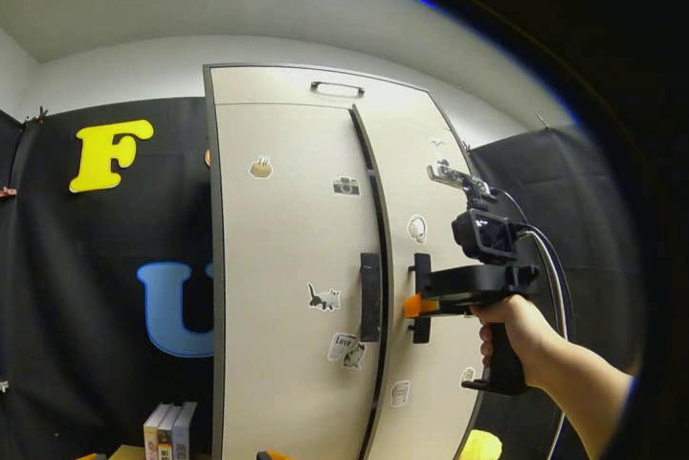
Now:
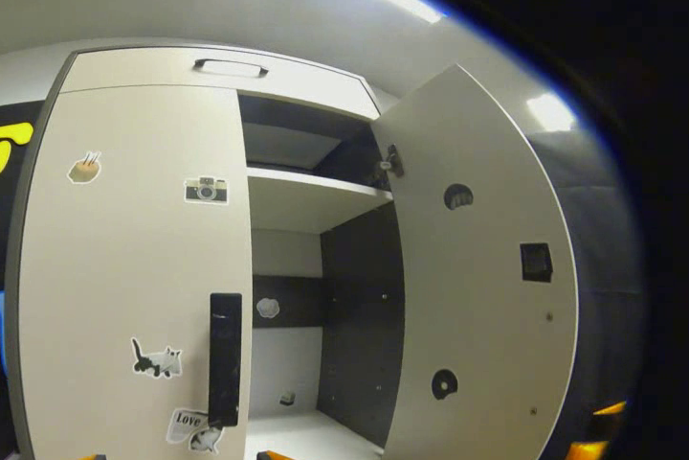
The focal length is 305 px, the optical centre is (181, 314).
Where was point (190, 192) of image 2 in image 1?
[336, 188]
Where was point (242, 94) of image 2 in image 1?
[352, 112]
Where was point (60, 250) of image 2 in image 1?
[255, 225]
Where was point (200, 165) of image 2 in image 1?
[339, 168]
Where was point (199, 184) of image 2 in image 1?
[340, 182]
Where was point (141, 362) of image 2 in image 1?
[313, 300]
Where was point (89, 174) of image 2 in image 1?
[265, 172]
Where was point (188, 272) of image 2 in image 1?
[341, 244]
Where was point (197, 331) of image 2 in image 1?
[351, 278]
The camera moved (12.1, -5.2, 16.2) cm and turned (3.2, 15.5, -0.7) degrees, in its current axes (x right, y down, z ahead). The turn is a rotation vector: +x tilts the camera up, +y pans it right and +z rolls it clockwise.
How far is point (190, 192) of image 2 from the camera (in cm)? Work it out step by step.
In image 1: (336, 188)
Lens distortion: too large to triangulate
Depth ≈ 31.0 cm
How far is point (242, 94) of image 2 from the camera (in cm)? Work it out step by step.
In image 1: (352, 112)
Lens distortion: too large to triangulate
Depth ≈ 32.2 cm
